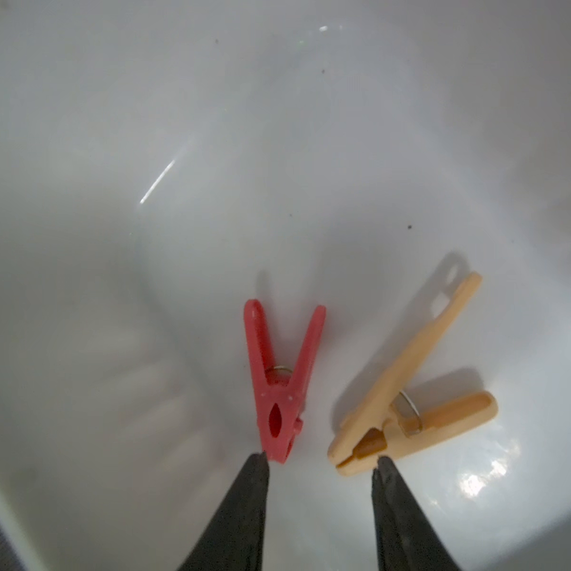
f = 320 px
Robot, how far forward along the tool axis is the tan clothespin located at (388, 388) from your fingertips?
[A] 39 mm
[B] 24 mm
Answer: [B] 24 mm
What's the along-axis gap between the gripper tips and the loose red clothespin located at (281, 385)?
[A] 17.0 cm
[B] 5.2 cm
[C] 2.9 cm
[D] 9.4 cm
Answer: [C] 2.9 cm
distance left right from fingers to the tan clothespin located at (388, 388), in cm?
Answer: 2.0 cm right
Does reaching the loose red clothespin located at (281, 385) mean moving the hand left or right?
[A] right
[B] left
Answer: [B] left
